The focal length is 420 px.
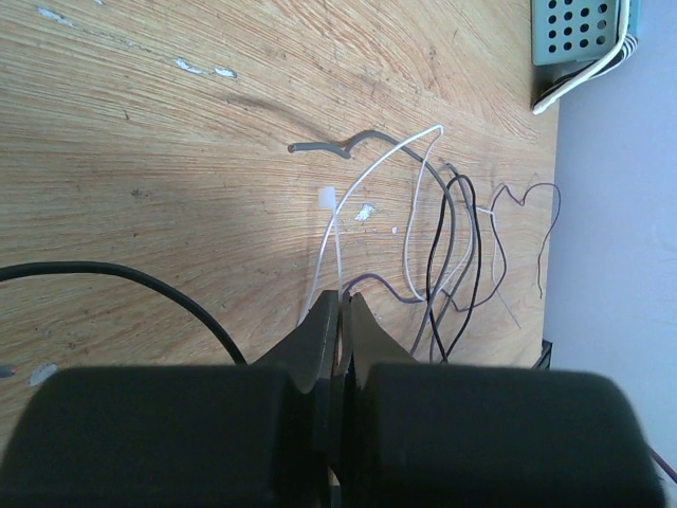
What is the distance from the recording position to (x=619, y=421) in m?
0.031

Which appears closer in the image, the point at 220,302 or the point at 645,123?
the point at 220,302

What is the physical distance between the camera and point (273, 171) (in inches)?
6.73

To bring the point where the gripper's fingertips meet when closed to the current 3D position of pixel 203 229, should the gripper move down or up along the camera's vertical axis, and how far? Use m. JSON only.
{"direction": "up", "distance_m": 0.027}

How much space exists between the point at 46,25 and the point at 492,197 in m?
0.371

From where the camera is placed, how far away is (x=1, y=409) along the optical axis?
104 millimetres

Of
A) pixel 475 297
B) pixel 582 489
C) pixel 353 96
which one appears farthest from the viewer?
pixel 475 297

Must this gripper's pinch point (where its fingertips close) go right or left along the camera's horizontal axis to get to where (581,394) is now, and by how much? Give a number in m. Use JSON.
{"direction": "right", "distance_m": 0.026}

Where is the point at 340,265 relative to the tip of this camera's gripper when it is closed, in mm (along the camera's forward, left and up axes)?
(62, -7, 13)

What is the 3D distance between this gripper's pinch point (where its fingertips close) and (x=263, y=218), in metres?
0.045

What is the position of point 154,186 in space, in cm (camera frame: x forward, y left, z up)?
(13.1, 5.8, 2.2)

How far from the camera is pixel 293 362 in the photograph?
82mm

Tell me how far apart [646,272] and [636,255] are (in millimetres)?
29

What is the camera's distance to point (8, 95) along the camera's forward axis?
0.099 m

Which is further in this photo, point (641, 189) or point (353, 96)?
point (641, 189)

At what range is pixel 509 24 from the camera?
396mm

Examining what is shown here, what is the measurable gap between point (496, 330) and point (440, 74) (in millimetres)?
287

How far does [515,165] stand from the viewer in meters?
0.457

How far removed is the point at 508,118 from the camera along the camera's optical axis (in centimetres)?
42.1

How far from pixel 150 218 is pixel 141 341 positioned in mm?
39

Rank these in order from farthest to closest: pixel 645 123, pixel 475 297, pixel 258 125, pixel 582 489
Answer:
pixel 645 123 > pixel 475 297 > pixel 258 125 > pixel 582 489

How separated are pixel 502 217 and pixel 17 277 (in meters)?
0.420

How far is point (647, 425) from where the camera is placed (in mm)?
649

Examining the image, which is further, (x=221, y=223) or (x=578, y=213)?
(x=578, y=213)

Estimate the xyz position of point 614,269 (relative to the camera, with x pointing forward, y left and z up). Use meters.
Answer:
(0.653, -0.438, -0.023)

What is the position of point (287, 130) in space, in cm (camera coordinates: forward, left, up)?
(17.5, 2.2, 5.2)

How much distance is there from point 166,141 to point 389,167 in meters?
0.141
